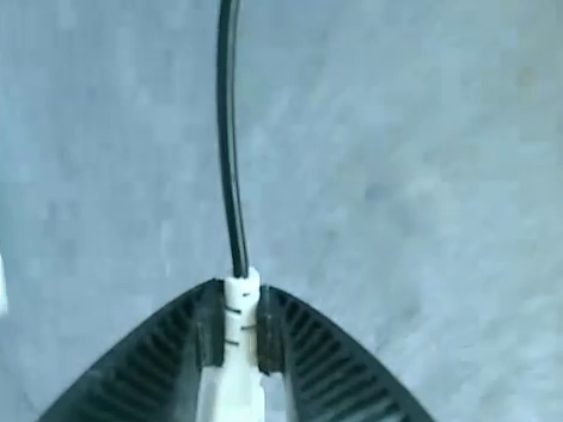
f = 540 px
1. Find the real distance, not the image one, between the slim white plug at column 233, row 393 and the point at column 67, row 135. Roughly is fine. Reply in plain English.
The point at column 67, row 135 lies at a distance from the slim white plug at column 233, row 393 of about 102 millimetres.
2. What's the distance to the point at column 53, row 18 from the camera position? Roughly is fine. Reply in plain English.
From where the picture was taken, the point at column 53, row 18 is about 166 millimetres away.
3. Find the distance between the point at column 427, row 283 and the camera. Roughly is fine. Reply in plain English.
The estimated depth of the point at column 427, row 283 from the camera is 203 millimetres.
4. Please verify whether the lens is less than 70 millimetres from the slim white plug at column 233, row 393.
no
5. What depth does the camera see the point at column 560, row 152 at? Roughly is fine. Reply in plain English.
The point at column 560, row 152 lies at roughly 194 millimetres from the camera.
